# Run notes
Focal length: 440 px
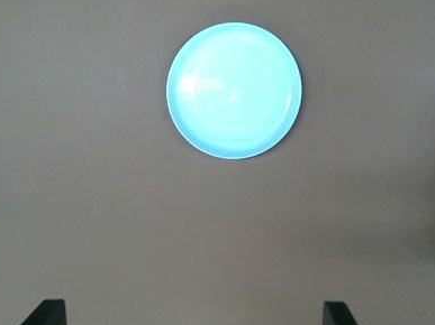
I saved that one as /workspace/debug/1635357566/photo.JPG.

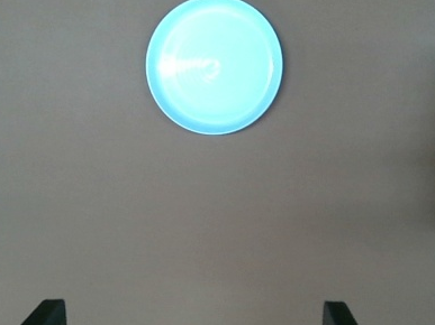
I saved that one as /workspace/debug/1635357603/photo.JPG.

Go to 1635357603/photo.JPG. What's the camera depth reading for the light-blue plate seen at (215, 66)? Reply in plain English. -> That's 60.1 centimetres.
